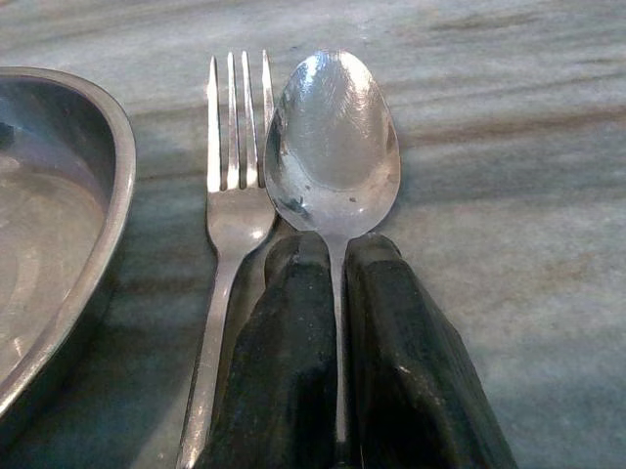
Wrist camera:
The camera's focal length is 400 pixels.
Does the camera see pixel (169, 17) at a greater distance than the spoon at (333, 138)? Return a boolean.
True
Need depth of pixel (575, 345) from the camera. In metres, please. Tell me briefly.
Along the camera's viewing axis, pixel (575, 345) is 0.084 m out.
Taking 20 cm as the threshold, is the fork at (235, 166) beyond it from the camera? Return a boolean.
False
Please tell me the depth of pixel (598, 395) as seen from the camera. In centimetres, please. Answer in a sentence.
Seen from the camera, pixel (598, 395) lies at a depth of 7.7 cm.
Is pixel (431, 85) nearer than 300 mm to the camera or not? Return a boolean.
True
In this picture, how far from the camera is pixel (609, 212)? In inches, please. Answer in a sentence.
From the viewpoint of this photo, pixel (609, 212) is 4.0 in away.
